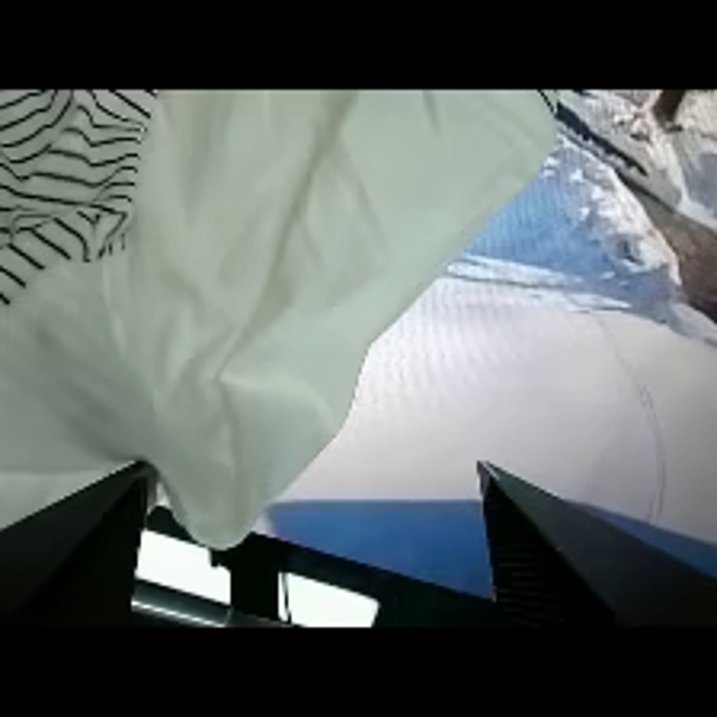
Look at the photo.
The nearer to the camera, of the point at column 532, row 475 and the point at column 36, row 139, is the point at column 36, row 139.
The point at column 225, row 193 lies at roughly 19.9 centimetres from the camera.
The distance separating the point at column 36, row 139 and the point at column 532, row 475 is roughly 21.9 centimetres.
